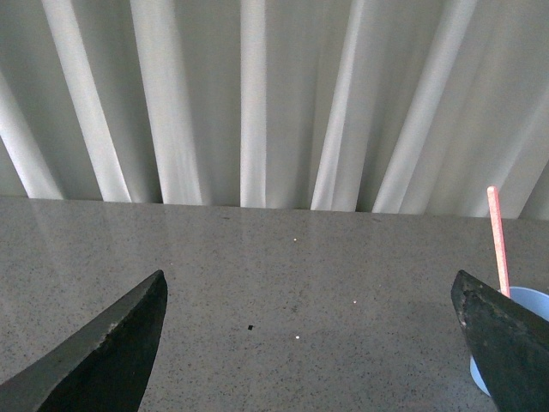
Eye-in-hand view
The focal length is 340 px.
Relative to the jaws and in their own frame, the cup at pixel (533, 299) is 247 mm right, 174 mm down and 168 mm forward.
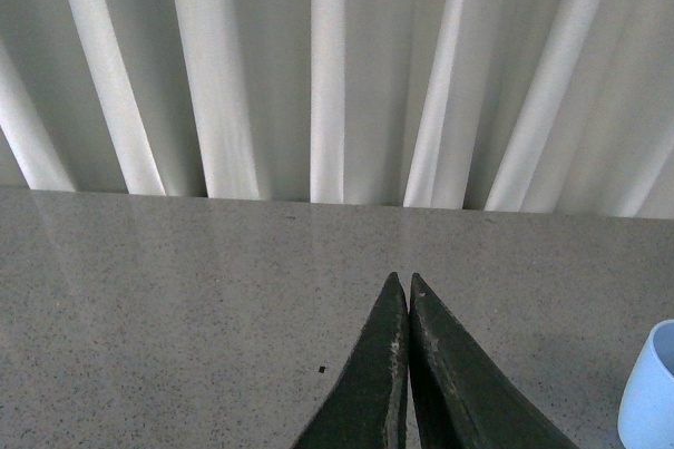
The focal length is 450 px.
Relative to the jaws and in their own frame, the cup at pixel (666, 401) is 201 mm right, 200 mm down and 111 mm forward.
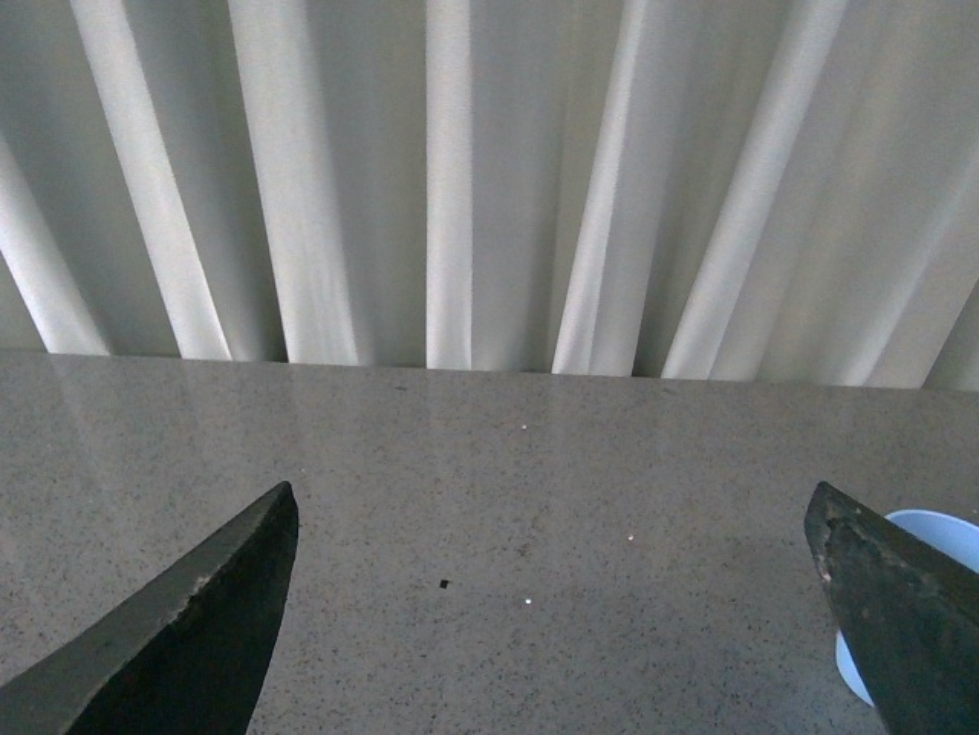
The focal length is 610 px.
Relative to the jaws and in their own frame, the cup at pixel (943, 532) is 245 mm right, 175 mm down and 171 mm forward.
